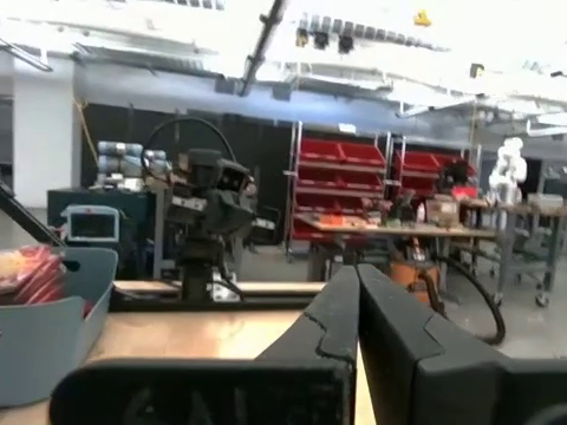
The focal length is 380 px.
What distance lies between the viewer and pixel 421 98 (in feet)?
16.251

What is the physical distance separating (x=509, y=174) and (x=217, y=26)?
3.255 m

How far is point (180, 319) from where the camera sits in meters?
0.685

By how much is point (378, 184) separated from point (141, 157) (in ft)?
8.506

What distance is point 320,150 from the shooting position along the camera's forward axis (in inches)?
167.44

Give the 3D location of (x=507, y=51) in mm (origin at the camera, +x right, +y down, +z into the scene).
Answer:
(2475, -1785, 4028)

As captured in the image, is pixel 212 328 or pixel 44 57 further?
pixel 44 57

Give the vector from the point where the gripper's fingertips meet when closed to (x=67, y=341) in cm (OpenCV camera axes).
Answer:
(-25.6, 12.3, 33.2)

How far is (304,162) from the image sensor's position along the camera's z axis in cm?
420.2

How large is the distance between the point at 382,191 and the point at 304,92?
1.746 metres

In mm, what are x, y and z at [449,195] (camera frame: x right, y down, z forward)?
(1818, -187, 4052)

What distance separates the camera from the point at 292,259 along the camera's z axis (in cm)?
436.9

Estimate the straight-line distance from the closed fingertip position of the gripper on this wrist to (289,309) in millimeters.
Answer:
665

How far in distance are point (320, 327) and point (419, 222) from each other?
360.6cm

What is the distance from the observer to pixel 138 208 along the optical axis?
2679mm

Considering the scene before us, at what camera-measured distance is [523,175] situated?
10.277ft

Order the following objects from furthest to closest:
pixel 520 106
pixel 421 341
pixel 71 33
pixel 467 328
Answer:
1. pixel 520 106
2. pixel 71 33
3. pixel 467 328
4. pixel 421 341

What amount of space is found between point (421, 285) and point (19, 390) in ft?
9.858

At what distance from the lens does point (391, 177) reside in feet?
14.499

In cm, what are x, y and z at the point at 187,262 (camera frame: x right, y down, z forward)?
(-17.6, 9.3, 72.5)

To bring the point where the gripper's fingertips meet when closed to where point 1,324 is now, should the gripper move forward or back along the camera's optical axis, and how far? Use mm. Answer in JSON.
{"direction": "forward", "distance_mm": 291}

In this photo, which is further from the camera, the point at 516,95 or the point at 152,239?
the point at 516,95

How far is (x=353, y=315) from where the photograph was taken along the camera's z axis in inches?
2.88

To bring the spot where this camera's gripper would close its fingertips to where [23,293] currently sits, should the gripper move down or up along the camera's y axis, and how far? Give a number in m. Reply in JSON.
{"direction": "down", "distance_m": 0.074}

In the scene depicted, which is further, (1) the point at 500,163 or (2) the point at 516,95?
(2) the point at 516,95

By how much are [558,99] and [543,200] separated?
7.144 feet

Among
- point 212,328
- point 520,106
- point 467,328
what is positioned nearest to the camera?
point 212,328
